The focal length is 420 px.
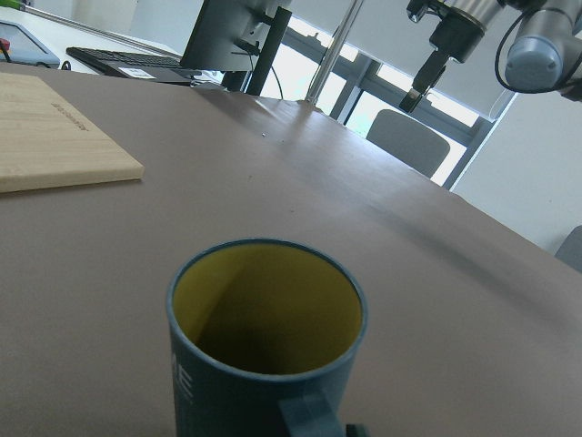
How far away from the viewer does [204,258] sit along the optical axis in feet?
0.624

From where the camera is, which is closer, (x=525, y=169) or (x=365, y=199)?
(x=365, y=199)

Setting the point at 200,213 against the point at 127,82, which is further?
the point at 127,82

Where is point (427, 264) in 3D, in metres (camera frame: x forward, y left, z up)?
(0.693, -0.223, -0.071)

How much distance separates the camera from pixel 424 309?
551 millimetres

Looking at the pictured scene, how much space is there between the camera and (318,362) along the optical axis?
201 millimetres

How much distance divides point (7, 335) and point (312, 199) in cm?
50.1

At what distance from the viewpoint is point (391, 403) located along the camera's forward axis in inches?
14.67

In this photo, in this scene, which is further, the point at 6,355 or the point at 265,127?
the point at 265,127

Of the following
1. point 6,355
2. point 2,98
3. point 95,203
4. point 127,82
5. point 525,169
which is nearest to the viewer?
point 6,355

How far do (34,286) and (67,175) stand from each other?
0.151 metres

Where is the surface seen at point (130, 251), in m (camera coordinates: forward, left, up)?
(0.388, 0.148, -0.028)

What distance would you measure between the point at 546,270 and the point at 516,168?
4.456ft

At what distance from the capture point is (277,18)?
111.2cm

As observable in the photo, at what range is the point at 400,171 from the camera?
1.194 metres

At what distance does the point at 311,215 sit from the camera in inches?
25.56

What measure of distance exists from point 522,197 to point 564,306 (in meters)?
1.526

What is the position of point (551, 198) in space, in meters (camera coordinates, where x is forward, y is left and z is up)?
(2.111, -1.301, 0.110)

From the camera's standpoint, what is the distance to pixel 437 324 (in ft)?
1.754

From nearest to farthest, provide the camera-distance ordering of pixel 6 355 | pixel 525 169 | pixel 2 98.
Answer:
1. pixel 6 355
2. pixel 2 98
3. pixel 525 169

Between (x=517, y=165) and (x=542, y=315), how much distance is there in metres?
1.678

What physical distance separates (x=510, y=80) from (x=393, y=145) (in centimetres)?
165.7

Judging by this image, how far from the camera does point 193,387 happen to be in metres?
0.151
